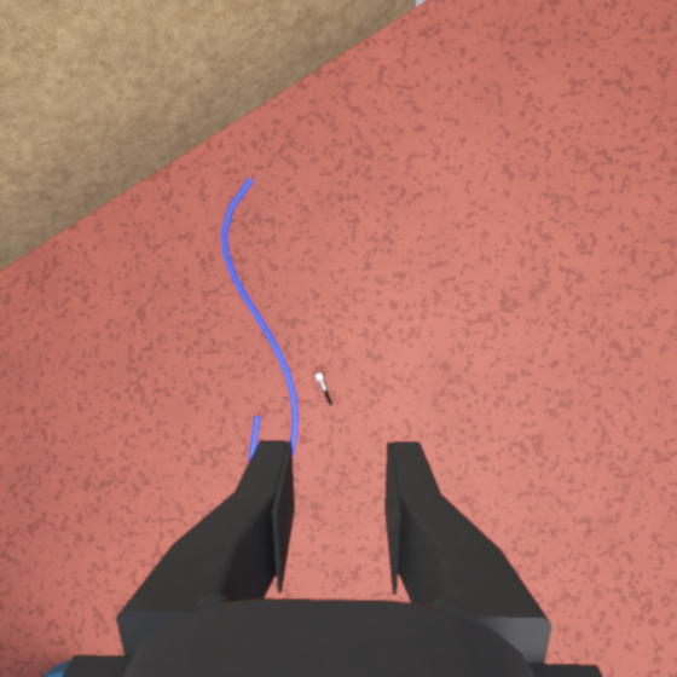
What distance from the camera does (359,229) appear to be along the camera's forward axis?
408 mm

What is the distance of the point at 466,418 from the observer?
0.395 meters

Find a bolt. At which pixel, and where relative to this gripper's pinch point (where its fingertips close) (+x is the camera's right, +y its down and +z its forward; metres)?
(323, 387), offset (-0.013, 0.002, 0.264)

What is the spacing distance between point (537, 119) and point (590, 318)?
6.73 inches

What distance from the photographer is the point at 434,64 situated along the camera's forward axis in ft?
1.335

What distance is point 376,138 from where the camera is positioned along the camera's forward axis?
0.409 m

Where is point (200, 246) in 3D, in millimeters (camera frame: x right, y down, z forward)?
(-121, -81, 420)

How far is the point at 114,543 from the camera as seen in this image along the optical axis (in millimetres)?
418

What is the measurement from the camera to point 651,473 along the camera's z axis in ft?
1.252

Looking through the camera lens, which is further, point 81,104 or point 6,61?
point 81,104

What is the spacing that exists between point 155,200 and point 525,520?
41.6cm

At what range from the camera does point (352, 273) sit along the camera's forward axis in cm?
40.7

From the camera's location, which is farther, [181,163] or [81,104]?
[81,104]

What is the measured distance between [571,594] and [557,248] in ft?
0.915

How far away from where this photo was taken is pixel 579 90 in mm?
396

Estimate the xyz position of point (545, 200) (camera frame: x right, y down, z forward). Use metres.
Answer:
(0.171, -0.114, 0.395)

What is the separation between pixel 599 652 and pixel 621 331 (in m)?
0.256

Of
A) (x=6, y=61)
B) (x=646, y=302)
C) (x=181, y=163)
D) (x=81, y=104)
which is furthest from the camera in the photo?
(x=81, y=104)
